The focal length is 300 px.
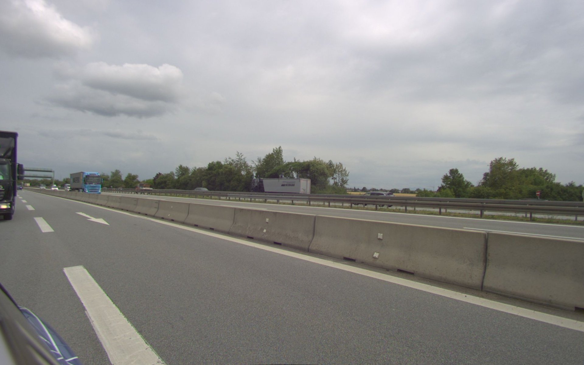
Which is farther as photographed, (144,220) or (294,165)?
(294,165)

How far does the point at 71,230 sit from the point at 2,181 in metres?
5.27

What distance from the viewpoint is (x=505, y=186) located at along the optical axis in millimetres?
57304

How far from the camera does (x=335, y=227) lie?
6.58m

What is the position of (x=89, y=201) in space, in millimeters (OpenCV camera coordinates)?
(-17612, 1701, 26998)

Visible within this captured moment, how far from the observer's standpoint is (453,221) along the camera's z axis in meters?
13.7

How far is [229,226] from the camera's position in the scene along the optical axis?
9.69m

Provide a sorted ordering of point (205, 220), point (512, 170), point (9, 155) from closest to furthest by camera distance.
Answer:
1. point (205, 220)
2. point (9, 155)
3. point (512, 170)

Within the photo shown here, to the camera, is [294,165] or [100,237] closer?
[100,237]

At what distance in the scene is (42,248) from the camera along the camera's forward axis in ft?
23.6

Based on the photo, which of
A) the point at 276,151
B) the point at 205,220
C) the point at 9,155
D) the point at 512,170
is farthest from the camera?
the point at 276,151

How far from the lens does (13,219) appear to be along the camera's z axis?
44.4 ft

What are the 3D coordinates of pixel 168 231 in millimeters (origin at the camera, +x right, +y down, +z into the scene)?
(-4041, 1627, 10260)

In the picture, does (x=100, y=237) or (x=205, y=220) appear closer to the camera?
(x=100, y=237)

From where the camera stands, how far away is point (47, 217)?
1489cm

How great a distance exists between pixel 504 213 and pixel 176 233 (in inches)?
664

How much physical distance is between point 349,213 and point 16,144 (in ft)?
55.6

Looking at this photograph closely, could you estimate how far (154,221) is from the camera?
13347 mm

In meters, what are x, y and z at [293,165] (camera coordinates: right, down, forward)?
(1.19, -3.24, 65.58)

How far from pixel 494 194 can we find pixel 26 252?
64.6 meters

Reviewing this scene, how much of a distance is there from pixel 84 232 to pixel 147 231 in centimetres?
193

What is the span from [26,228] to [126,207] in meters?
7.76

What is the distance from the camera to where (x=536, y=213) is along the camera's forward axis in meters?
13.6
